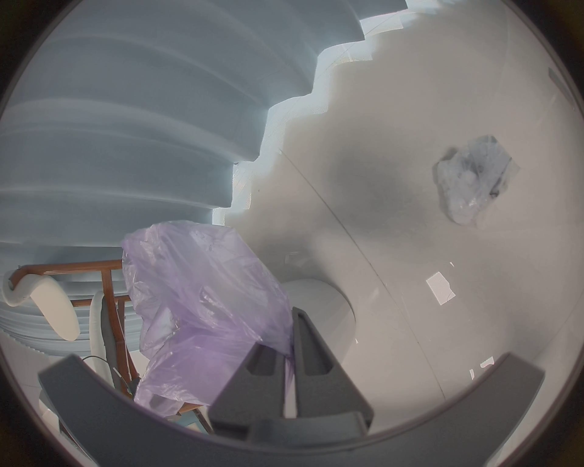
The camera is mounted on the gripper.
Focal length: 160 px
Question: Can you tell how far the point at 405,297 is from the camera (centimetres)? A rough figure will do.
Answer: The depth is 20 centimetres.

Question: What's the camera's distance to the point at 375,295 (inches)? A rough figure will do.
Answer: Roughly 9 inches from the viewpoint.

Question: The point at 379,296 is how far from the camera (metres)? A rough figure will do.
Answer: 0.23 metres.

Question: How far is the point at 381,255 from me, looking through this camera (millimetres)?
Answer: Estimated at 226 millimetres.

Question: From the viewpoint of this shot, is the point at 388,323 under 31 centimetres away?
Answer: Yes.

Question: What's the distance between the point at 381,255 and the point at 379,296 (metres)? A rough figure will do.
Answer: About 0.07 metres, straight-line.

